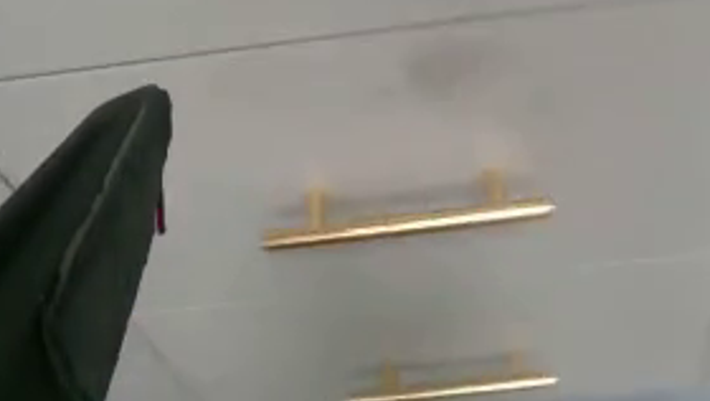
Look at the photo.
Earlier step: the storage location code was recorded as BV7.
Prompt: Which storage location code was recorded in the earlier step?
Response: BV7

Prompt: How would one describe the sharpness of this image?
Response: Soft and somewhat blurry

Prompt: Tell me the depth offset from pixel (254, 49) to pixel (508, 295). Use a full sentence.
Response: Pixel (508, 295) is farther from the camera than pixel (254, 49) by 6.8 inches.

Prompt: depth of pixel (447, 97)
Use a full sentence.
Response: The distance from the camera to pixel (447, 97) is 14.8 inches.

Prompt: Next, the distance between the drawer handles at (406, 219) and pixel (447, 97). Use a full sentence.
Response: The drawer handles at (406, 219) and pixel (447, 97) sit about 3.5 inches from each other.

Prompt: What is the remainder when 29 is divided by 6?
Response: Five

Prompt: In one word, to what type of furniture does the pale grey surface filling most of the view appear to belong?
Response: Cabinet

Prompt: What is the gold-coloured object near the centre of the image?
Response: It is a bar-shaped handle.

